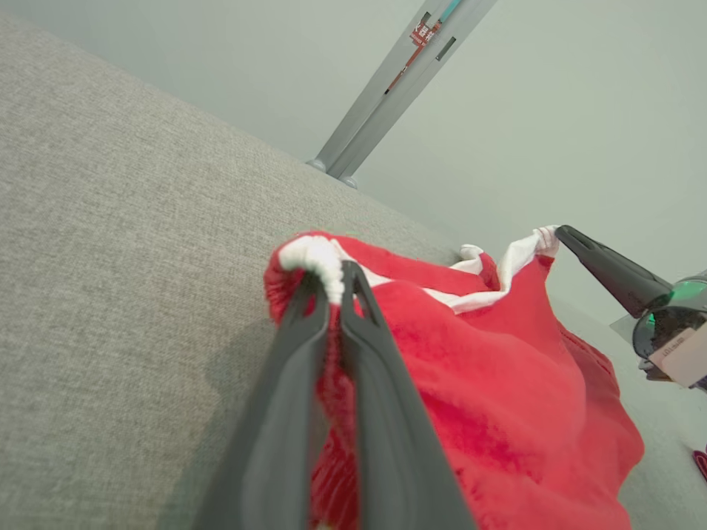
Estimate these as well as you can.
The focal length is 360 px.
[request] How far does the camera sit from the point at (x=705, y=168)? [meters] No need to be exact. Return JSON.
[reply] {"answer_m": 0.73}
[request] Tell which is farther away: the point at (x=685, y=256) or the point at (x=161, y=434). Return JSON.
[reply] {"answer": "point at (x=685, y=256)"}
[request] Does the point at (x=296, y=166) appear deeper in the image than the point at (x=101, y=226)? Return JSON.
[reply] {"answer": true}
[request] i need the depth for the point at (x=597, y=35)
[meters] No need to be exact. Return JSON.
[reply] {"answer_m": 0.52}
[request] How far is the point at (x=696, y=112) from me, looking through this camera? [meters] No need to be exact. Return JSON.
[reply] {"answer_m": 0.64}
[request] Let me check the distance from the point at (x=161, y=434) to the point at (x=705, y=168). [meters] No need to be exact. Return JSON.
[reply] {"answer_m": 1.00}
